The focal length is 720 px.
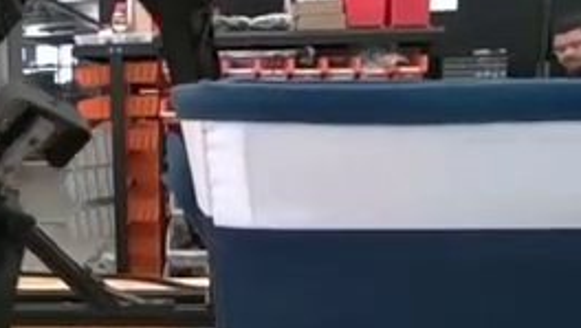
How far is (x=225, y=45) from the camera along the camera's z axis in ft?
7.83

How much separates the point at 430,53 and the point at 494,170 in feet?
7.50

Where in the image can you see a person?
(571,47)

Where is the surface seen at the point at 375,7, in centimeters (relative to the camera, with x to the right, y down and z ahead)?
(24.2, -47.4, 235.2)

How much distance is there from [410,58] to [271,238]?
89.50 inches

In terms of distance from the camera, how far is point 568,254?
0.628 ft

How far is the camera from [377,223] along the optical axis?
18.7 centimetres

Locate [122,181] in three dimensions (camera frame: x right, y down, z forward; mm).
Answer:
(-661, 66, 2747)

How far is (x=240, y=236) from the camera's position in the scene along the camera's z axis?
187 millimetres

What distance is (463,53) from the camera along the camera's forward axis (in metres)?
4.20

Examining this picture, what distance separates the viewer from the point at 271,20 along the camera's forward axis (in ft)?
7.84

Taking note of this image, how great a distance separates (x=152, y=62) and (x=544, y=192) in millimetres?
2569

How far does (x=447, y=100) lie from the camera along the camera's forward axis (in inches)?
7.22

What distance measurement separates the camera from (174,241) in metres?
2.61

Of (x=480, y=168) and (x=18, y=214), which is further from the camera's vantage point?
(x=18, y=214)

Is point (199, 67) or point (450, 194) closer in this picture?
point (450, 194)

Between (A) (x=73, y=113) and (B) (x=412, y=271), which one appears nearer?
(B) (x=412, y=271)

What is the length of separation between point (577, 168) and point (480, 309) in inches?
1.60
